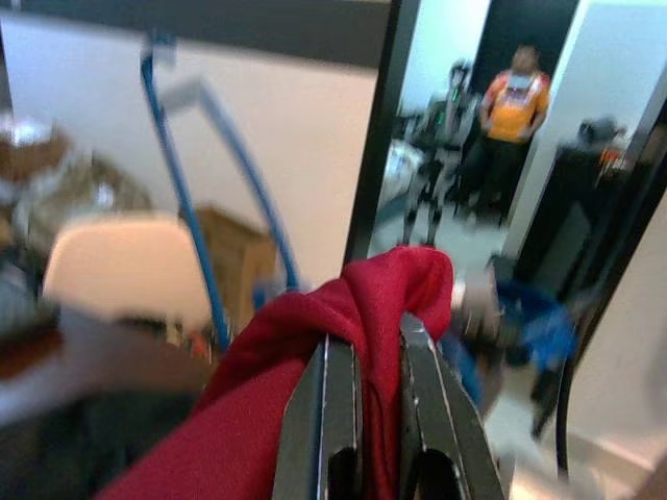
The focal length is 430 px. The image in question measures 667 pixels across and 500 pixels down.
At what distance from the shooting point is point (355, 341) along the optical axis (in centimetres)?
8.8

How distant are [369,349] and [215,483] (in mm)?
40

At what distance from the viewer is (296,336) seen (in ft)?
0.336

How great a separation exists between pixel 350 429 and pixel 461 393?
22 millimetres

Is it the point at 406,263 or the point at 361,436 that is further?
the point at 406,263

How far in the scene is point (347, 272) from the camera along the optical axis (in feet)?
0.376

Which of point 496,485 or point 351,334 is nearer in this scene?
point 496,485

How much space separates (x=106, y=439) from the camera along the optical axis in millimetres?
329

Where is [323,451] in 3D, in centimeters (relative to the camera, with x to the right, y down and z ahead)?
(-0.2, 3.2, 6.6)

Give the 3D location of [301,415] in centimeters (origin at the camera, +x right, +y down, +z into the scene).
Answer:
(-0.6, 2.9, 7.3)

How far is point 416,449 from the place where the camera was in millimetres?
70

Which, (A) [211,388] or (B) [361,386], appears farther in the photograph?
(A) [211,388]

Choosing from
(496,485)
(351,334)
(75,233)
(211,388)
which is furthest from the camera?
(75,233)

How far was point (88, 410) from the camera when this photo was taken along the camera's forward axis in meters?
0.350

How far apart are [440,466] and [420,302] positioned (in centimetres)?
5.9

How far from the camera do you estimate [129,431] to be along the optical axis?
340 millimetres

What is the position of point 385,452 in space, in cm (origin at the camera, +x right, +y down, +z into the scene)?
(0.8, 3.7, 7.6)

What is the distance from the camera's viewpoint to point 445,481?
66mm

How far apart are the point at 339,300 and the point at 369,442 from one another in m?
0.034

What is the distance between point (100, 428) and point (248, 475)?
0.325 metres

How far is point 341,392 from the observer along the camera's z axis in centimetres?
7.6

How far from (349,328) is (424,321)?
3.5cm

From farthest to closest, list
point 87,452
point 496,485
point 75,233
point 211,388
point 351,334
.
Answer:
point 75,233
point 87,452
point 211,388
point 351,334
point 496,485
